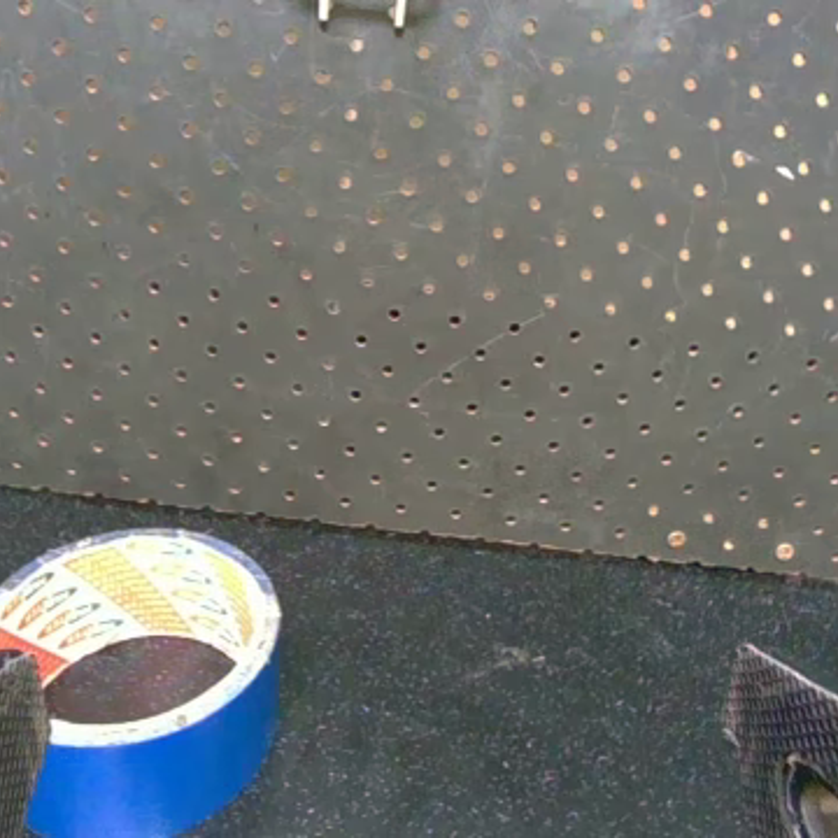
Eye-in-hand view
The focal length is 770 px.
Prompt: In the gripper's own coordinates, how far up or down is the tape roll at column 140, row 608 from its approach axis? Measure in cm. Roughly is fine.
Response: It's 12 centimetres down in the gripper's frame.

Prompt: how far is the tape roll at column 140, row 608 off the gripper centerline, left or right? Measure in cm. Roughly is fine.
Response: Looks like 9 centimetres to the left.

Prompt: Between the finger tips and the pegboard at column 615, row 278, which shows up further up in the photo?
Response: In the photo, the pegboard at column 615, row 278 appears further up.

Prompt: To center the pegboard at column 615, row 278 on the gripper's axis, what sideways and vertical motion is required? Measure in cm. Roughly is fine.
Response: Move the gripper 9 centimetres to the right and 2 centimetres down.

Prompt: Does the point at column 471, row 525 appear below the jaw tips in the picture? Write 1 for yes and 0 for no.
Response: 0.

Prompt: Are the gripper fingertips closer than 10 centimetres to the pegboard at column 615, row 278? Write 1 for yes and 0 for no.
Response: 0

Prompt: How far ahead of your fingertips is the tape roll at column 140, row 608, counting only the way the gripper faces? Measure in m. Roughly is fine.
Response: Something like 0.14 metres.

